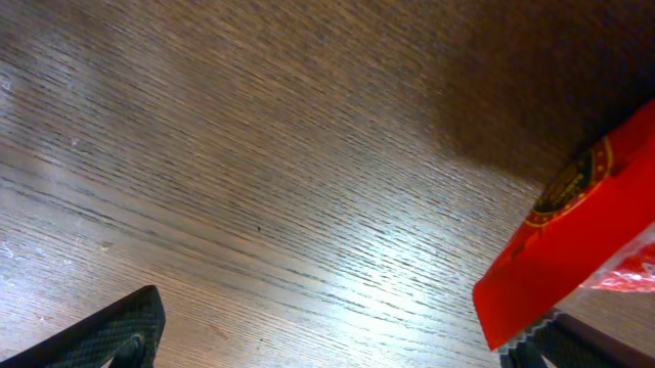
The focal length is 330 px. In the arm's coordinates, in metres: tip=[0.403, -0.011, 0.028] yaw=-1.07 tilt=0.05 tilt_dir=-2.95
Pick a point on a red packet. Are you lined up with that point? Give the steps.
Red packet: pixel (583, 239)
Going straight down, the gripper lands at: (328, 224)
Gap right in the image ~ 0.058 m
Gap up in the image ~ 0.030 m (measured parallel to the ground, though from here the point appears below the landing spot)
Image right, in the arm's axes = (cos(yaw), sin(yaw)) = (cos(-1.07), sin(-1.07)) = (0.480, -0.877)
Image up, in the arm's axes = (-sin(yaw), cos(yaw)) = (0.877, 0.480)
Move = gap right * image right + gap up * image up = 0.058 * (0.480, -0.877) + 0.030 * (0.877, 0.480) = (0.054, -0.036) m
Target = tip + move = (0.403, -0.011) + (0.054, -0.036) = (0.457, -0.047) m
Length of the move = sqrt(0.054**2 + (-0.036)**2) = 0.065 m
Lined up (within 0.02 m)? 0.065 >= 0.02, so no
